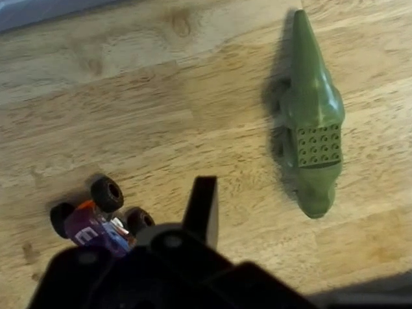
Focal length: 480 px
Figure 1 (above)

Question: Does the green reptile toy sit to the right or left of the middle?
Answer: right

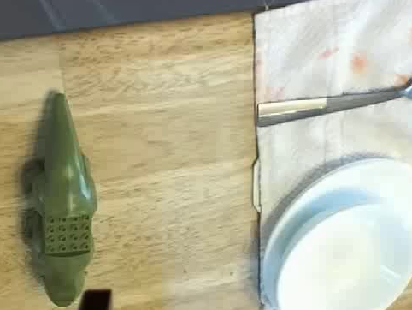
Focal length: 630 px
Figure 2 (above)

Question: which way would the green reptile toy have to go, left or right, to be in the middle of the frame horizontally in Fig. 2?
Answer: right

